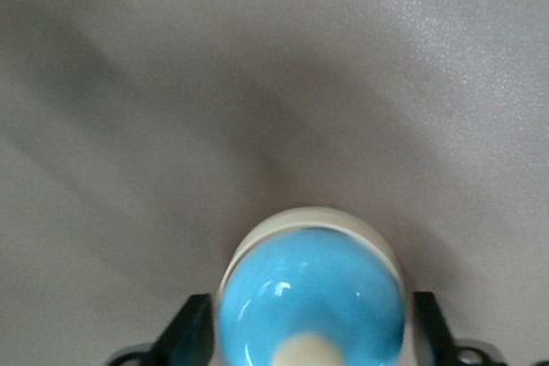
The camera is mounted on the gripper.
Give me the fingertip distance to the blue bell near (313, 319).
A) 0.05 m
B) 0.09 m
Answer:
A
